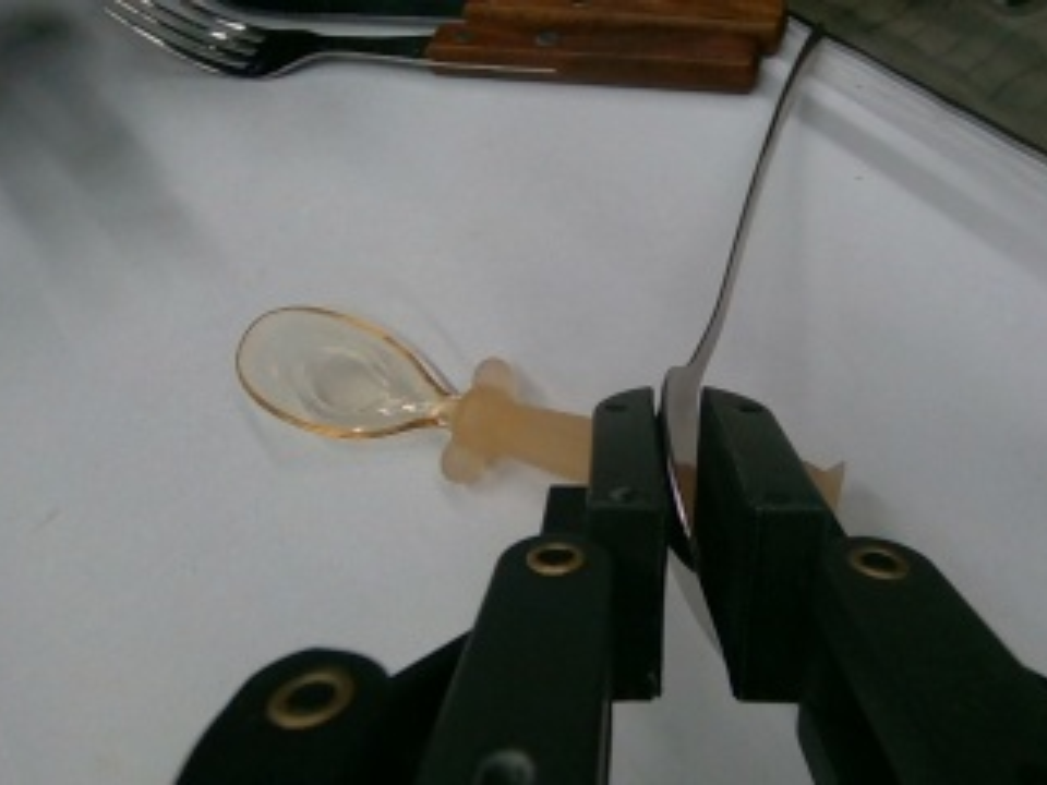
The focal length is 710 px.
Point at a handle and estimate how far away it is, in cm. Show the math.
Location: (593, 57)
Opposite edges: (430, 44), (757, 64)
Size in pixels = √((757 − 430)² + (64 − 44)²) = 328 px
True size ≈ 9.6 cm
Distance from the camera = focal length × true size / size in pixels = 710 × 9.6 / 328 = 20.8 cm
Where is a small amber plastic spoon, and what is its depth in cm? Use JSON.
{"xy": [332, 374], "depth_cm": 16.8}
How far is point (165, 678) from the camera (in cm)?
13.8
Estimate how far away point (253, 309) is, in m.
0.181
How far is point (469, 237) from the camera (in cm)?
18.4
